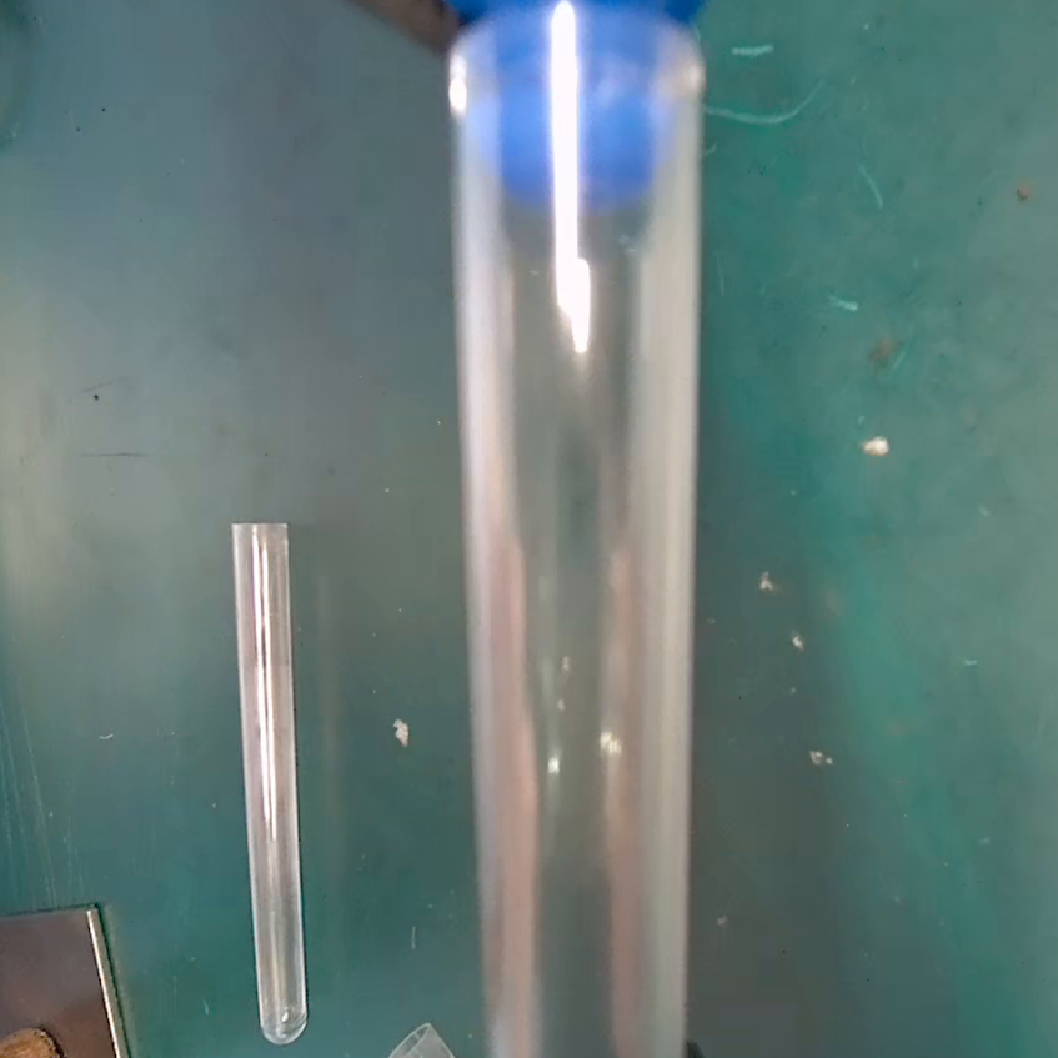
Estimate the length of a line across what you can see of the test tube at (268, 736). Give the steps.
Real span ≈ 15.0 cm
Opposite edges: (260, 524), (282, 1044)
Span in the image = √((282 - 260)² + (1044 - 524)²) = 520 px
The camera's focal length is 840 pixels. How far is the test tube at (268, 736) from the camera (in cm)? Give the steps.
Distance from the camera = focal length · real span / span in the image = 840 · 15.0 / 520 = 24.2 cm
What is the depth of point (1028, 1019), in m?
0.143
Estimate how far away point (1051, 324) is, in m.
0.132
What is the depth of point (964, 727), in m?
0.145
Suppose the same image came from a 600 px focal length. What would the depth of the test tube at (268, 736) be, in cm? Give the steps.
Distance from the camera = focal length · real span / span in the image = 600 · 15.0 / 520 = 17.3 cm
